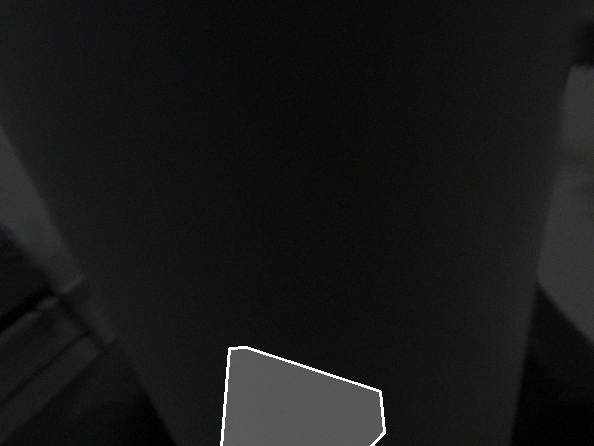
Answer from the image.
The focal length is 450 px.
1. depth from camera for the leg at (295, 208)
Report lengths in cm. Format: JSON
{"answer_cm": 4}
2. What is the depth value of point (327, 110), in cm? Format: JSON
{"answer_cm": 4}
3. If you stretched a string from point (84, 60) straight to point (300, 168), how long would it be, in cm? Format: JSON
{"answer_cm": 2}
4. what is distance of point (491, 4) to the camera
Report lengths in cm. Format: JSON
{"answer_cm": 4}
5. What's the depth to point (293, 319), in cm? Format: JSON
{"answer_cm": 5}
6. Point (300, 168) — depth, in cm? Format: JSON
{"answer_cm": 4}
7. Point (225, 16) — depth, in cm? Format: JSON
{"answer_cm": 3}
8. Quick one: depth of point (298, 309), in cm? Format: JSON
{"answer_cm": 5}
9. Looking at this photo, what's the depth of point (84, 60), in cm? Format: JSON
{"answer_cm": 4}
